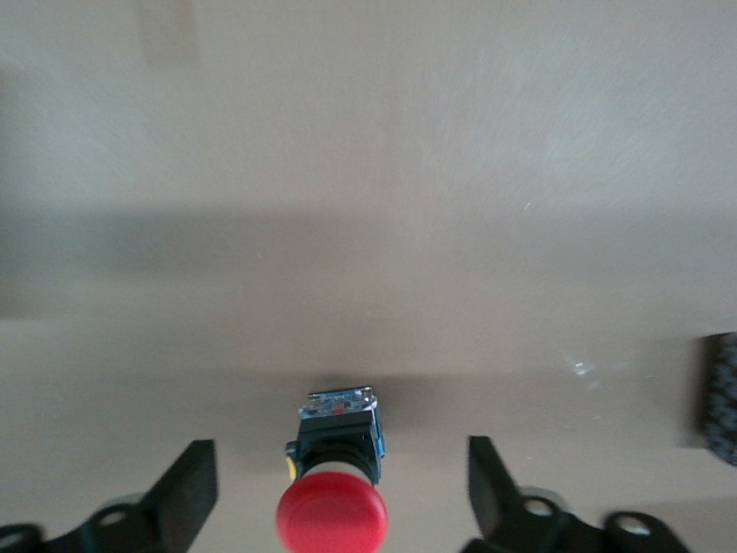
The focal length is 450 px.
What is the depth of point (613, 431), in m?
0.234
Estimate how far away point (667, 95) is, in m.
0.197
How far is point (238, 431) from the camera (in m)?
0.226
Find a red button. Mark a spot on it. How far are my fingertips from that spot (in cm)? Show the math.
Where the fingertips would meet: pixel (344, 450), depth ~ 16.4 cm
Red button: pixel (331, 512), depth ~ 15.0 cm
Ahead = object depth - fingertip depth = 15.0 - 16.4 = -1.4 cm
Right of the fingertips ~ -0.4 cm
Down from the fingertips ~ 1.6 cm
Total distance = sqrt(ahead**2 + right**2 + down**2) = sqrt((-1.4)**2 + (-0.4)**2 + 1.6**2) = 2.2 cm
